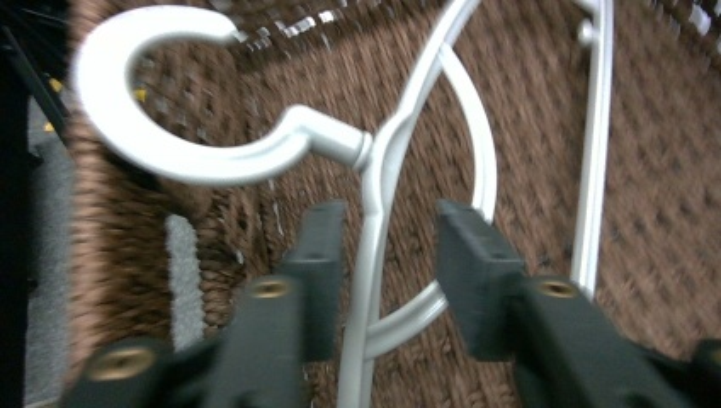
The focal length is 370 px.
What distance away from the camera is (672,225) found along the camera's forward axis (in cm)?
16.7

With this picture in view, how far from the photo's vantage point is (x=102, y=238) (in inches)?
3.24

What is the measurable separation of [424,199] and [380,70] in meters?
0.086

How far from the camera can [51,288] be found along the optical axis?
0.795 meters

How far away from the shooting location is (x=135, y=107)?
0.093 m

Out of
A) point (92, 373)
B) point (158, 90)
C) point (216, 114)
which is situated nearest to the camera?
point (92, 373)

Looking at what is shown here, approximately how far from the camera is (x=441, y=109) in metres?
0.208

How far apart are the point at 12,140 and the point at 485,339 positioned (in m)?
1.132

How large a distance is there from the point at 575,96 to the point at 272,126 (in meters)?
0.169

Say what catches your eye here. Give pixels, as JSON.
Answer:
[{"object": "pale hanger", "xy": [374, 204]}]

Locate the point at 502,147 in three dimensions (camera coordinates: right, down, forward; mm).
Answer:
(75, -30, 193)

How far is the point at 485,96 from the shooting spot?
0.677 feet

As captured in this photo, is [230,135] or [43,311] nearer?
[230,135]

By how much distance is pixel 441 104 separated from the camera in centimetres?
20.9

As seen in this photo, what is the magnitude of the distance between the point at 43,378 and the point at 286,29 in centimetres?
90.2

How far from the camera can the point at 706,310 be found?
15.3 cm

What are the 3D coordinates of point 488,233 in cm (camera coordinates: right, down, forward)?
(3.0, 0.7, 8.5)

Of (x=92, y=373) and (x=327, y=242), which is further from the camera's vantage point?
(x=327, y=242)
